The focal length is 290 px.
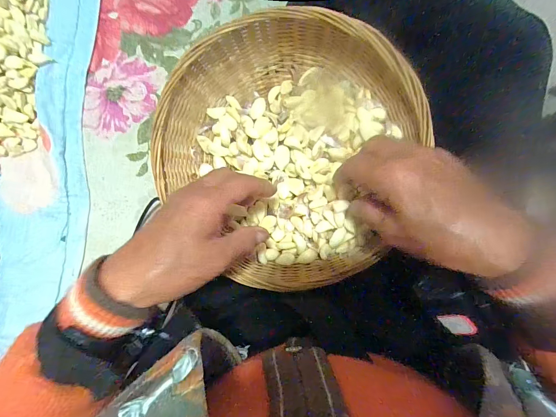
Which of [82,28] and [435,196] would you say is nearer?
[435,196]

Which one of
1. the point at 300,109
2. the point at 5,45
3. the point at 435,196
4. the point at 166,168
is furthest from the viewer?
the point at 5,45

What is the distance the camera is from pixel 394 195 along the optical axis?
0.189 meters

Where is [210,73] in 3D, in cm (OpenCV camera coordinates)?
(-6.7, -13.4, 29.3)

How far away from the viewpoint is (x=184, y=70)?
0.887ft

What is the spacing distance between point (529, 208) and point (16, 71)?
1280mm

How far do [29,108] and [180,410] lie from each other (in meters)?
0.496

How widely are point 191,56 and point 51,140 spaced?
0.291 meters

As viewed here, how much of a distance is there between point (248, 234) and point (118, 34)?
1.299 feet

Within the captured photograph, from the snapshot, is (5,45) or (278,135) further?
(5,45)

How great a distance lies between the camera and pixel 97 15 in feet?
1.414

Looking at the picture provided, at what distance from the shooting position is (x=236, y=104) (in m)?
0.318

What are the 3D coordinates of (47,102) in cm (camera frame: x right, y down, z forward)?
(-32.6, -14.9, 42.0)

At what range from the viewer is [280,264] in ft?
0.988

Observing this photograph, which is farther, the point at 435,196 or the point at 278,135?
the point at 278,135

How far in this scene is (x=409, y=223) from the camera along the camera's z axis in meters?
0.186

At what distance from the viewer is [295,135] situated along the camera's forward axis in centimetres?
31.7

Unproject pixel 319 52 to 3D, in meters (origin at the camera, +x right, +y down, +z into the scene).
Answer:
(0.043, -0.158, 0.297)

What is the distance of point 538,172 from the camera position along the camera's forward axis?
2.755ft

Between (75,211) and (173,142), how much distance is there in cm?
24.7

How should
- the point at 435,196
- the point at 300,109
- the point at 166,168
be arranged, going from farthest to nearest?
the point at 300,109 > the point at 166,168 > the point at 435,196

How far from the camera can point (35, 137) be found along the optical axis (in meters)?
0.434

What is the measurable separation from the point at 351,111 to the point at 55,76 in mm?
421
